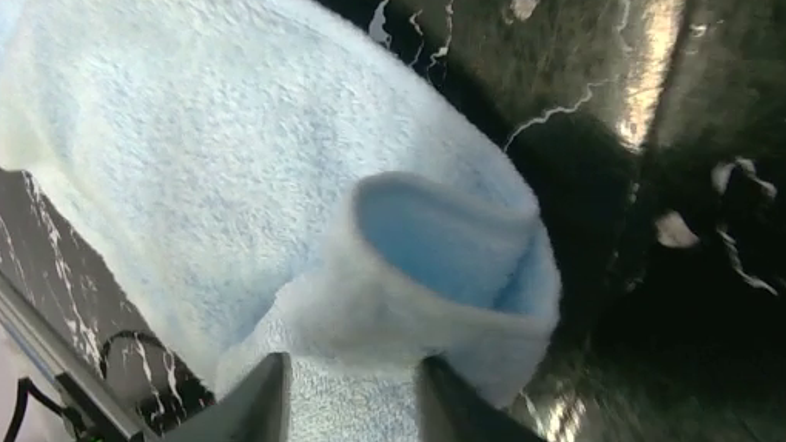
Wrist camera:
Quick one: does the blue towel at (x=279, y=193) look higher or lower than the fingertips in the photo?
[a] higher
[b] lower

[a]

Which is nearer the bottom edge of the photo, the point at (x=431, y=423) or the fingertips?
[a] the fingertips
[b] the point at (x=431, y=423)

[b]

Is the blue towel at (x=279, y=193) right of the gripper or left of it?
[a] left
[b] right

[a]

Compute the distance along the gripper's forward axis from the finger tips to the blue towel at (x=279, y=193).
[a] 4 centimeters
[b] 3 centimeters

[a]

